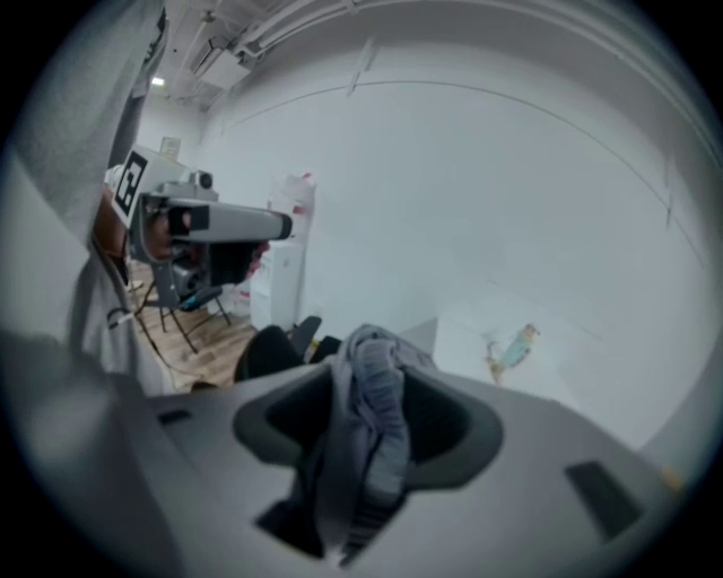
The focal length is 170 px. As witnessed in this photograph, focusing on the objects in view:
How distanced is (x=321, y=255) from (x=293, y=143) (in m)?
1.055

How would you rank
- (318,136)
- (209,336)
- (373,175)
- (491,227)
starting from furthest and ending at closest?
1. (209,336)
2. (318,136)
3. (373,175)
4. (491,227)

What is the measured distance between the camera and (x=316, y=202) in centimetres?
118.6

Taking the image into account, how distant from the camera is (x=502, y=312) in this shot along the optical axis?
2.613 ft

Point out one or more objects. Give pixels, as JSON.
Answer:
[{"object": "garment", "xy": [368, 423]}]

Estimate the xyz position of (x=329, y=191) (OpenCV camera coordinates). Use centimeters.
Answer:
(-25.6, -65.8, 112.0)

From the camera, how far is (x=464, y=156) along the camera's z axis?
2.340ft

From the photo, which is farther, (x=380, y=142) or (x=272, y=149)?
(x=272, y=149)

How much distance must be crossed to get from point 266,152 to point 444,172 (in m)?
1.713

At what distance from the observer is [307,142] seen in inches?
43.86

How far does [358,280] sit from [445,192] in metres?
0.761

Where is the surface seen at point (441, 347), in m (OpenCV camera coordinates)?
(0.330, 0.279, 0.679)

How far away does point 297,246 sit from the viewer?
125.6cm

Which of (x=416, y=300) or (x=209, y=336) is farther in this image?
(x=209, y=336)

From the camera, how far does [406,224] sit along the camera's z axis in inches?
37.11

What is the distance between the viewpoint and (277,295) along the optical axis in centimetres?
125.5

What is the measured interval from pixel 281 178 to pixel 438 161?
3.298 feet

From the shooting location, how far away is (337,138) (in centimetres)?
100.3
